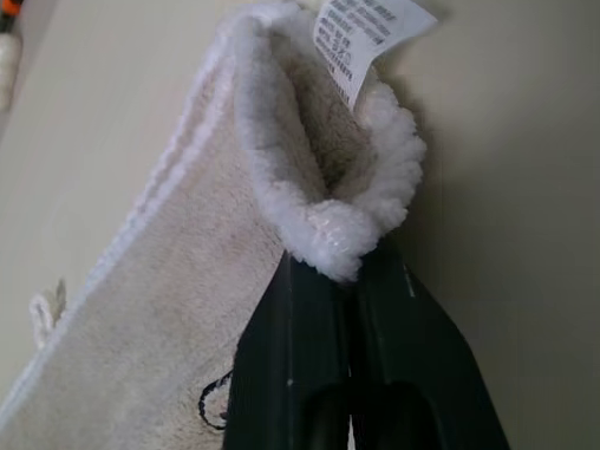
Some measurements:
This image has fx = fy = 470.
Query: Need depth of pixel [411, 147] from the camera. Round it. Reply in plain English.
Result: From the lens, pixel [411, 147] is about 9 cm away.
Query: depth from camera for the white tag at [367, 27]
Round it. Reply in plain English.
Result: From where the picture was taken, the white tag at [367, 27] is about 10 cm away.
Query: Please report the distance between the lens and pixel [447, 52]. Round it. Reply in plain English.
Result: From the lens, pixel [447, 52] is about 9 cm away.
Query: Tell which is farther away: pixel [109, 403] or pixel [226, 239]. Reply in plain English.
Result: Seen from the camera, of pixel [109, 403] and pixel [226, 239] the further one is pixel [109, 403].
